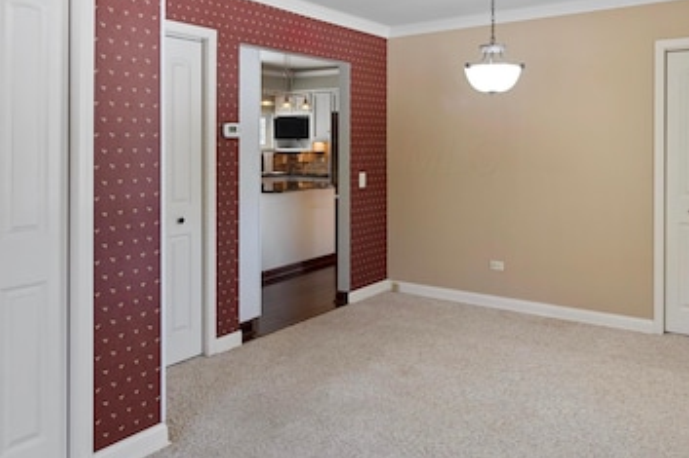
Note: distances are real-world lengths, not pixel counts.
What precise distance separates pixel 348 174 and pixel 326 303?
119 centimetres

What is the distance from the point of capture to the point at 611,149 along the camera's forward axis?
4.57 metres

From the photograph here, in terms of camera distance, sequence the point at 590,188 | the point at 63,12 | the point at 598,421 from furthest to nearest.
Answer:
the point at 590,188 > the point at 598,421 > the point at 63,12

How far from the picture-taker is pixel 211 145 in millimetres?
4070

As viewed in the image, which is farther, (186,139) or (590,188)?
(590,188)

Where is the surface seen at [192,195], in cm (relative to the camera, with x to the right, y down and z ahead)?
(-102, -24, 409)

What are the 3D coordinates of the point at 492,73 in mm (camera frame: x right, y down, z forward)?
(877, -923, 3409)

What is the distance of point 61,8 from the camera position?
2429 millimetres

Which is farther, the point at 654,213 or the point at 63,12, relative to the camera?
the point at 654,213

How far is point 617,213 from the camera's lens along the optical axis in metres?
4.61

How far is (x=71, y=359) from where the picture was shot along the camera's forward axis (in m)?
2.64

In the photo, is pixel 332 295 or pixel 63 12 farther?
pixel 332 295

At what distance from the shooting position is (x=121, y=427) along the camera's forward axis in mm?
2857

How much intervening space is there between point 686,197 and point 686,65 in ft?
3.22

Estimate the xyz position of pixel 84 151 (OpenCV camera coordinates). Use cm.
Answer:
(-107, -33, 253)

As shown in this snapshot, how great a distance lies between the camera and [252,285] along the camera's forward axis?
4.65m

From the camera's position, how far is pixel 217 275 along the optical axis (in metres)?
4.24

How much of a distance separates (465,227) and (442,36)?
5.83ft

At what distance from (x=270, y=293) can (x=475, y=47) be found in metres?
3.02

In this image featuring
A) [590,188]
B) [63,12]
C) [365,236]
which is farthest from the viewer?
[365,236]

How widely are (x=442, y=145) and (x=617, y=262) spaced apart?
5.94ft

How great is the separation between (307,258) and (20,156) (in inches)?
193

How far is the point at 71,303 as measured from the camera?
261 cm
